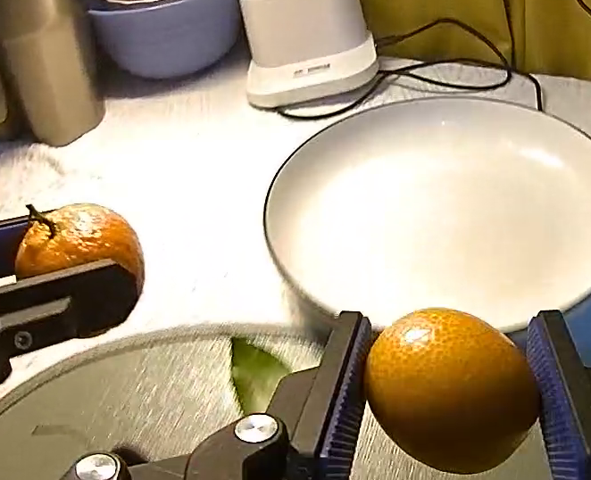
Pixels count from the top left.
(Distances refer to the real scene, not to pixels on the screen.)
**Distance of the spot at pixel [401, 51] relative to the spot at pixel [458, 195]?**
Approximately 7.9 inches

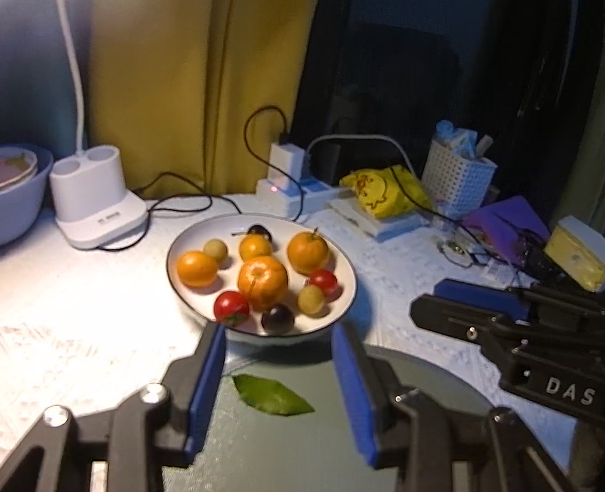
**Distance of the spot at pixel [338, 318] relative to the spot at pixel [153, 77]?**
Approximately 12.6 inches

